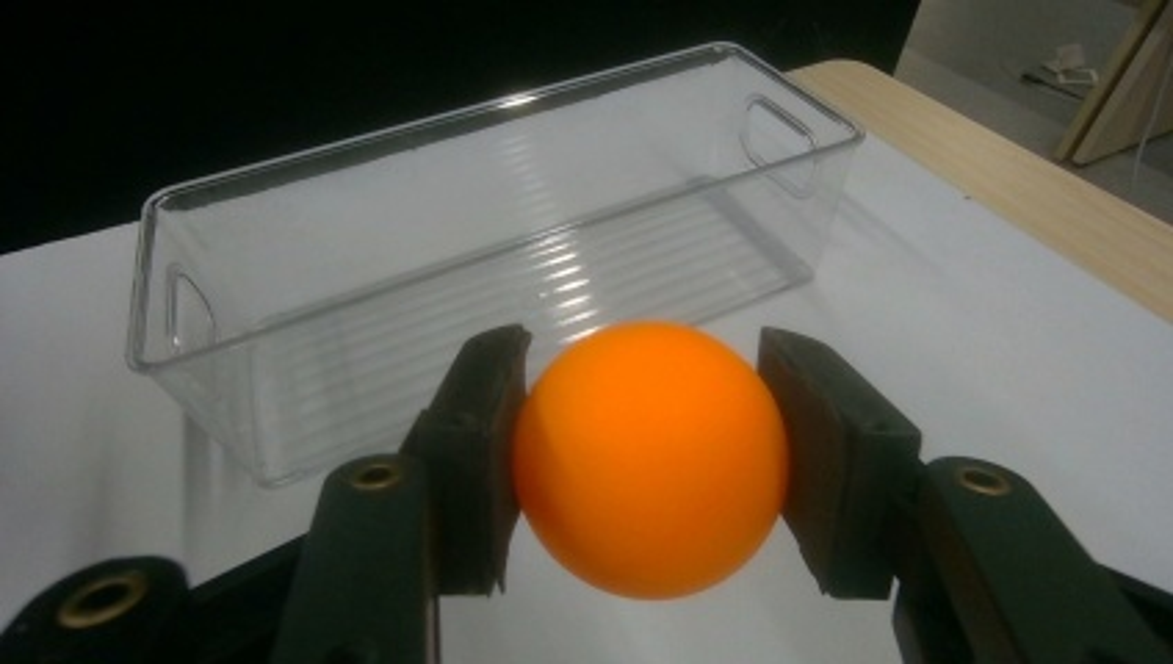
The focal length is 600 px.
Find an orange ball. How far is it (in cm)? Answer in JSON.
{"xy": [648, 438], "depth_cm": 6.8}
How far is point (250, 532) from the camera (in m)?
0.209
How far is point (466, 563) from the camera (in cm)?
6.5
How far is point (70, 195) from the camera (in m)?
0.927
